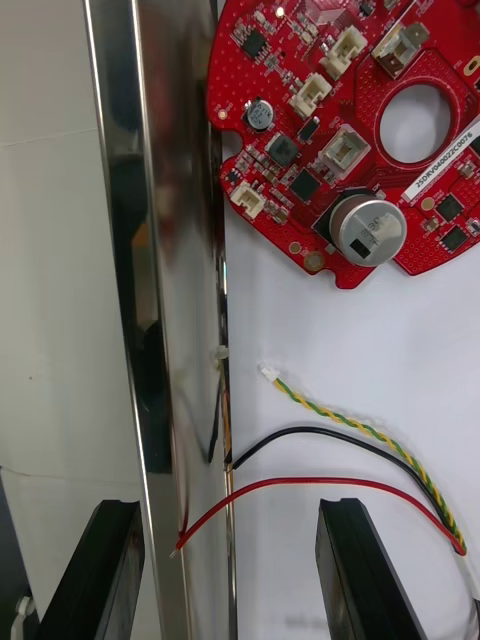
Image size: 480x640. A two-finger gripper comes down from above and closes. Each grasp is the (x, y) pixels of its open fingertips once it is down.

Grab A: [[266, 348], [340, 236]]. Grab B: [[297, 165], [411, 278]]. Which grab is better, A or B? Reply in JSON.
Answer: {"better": "B", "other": "finger_hits_object"}

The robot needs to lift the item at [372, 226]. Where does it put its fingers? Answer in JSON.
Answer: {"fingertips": [[312, 281], [404, 155]]}

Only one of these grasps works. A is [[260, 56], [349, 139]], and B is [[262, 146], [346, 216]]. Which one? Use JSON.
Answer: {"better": "A", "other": "misses"}

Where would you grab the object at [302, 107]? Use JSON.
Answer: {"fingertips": [[292, 42], [359, 103]]}

